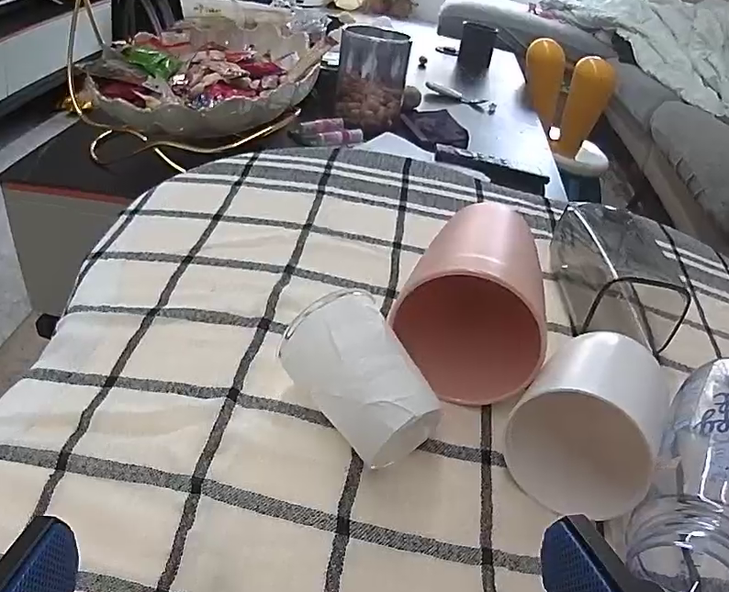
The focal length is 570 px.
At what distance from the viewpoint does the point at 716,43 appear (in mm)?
1878

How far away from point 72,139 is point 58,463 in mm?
596

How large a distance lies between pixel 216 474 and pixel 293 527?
40mm

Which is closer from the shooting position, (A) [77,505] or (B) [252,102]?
(A) [77,505]

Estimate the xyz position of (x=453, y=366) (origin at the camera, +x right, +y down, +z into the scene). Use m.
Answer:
(0.042, 0.033, 0.266)

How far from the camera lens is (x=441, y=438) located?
25.5 cm

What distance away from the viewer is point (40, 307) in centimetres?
69.5

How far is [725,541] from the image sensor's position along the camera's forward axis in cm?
16.5

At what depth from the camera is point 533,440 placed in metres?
0.22

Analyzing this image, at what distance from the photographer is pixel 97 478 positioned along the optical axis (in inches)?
8.04

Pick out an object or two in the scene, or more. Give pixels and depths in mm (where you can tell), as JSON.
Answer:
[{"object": "snack bowl", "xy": [207, 90], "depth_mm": 602}, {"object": "clear smoky glass", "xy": [611, 273]}]

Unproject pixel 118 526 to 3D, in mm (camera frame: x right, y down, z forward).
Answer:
(-95, 88, 190)

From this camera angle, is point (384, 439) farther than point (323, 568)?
Yes

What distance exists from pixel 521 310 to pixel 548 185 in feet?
1.76

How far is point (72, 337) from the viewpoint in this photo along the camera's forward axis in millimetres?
266

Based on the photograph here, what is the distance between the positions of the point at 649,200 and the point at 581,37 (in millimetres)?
895

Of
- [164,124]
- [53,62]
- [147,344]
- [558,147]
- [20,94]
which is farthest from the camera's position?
[53,62]

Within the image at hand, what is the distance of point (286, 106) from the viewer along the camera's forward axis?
0.59 meters
